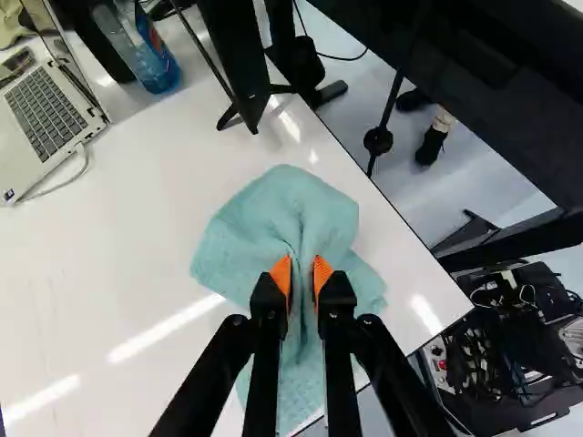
The spot at pixel <160, 232> and the pale green cloth towel near <282, 214> are 8.1 inches apart.
The glossy white worktop near <119, 228> lies at a distance from the spot at pixel <414, 218> of about 44.5 inches.
The camera is separated from the glossy white worktop near <119, 228> by 12.9 inches.
The spot at pixel <414, 218> appears at a camera distance of 42.4 inches.
